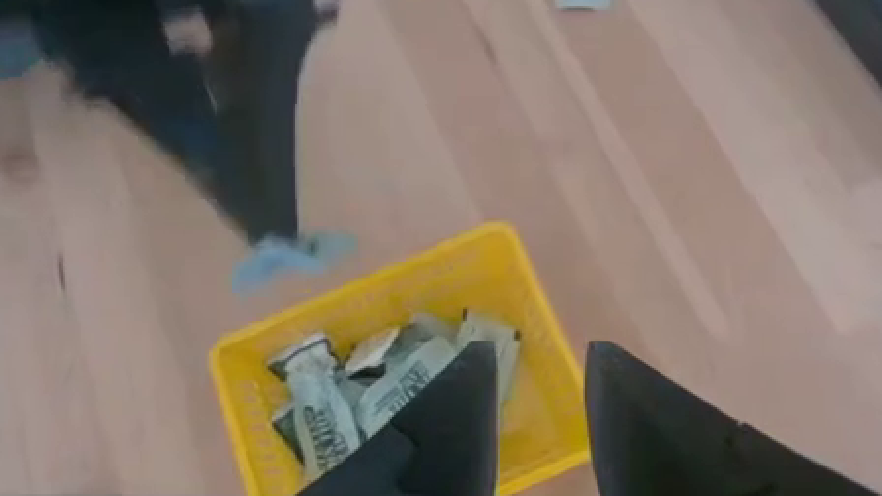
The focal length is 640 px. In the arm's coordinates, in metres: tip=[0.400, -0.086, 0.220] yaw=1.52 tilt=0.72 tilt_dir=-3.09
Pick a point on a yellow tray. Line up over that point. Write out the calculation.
Yellow tray: pixel (475, 272)
Spot straight below the gripper: (526, 459)
Error right in the image ≈ -0.024 m
Error up in the image ≈ 0.090 m
Image right, in the arm's axes = (cos(yaw), sin(yaw)) = (cos(1.52), sin(1.52)) = (0.051, 0.999)
Image up, in the arm's axes = (-sin(yaw), cos(yaw)) = (-0.999, 0.051)
Move = error right × image right + error up × image up = -0.024 × (0.051, 0.999) + 0.090 × (-0.999, 0.051) = (-0.091, -0.019) m
New position = tip + move = (0.400, -0.086) + (-0.091, -0.019) = (0.309, -0.105) m
Length of the move = √((-0.091)² + (-0.019)²) = 0.093 m
Lined up before moving (within 0.02 m)? 0.093 ≥ 0.02, so no
